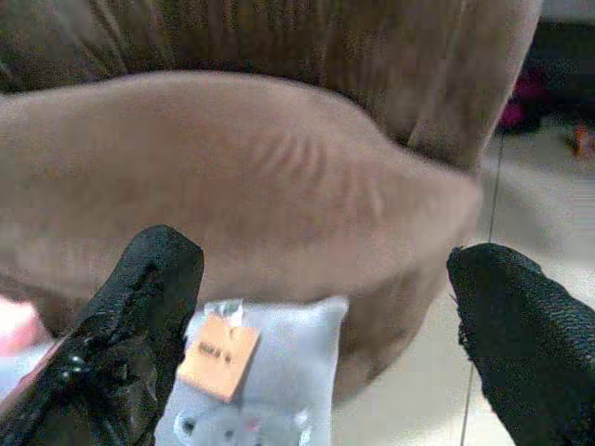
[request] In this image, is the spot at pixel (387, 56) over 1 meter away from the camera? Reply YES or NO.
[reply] NO
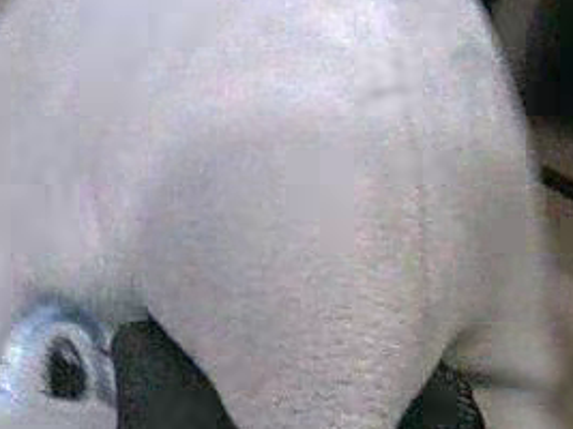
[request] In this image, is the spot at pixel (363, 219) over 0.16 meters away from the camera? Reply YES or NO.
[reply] NO
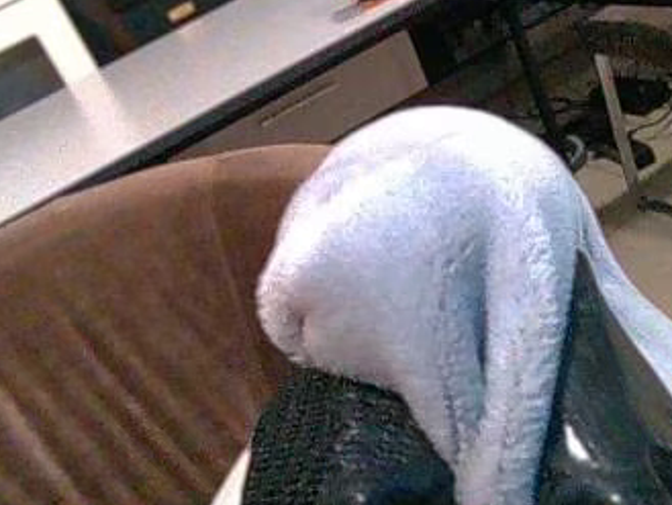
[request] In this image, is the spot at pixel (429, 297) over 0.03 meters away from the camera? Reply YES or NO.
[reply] YES
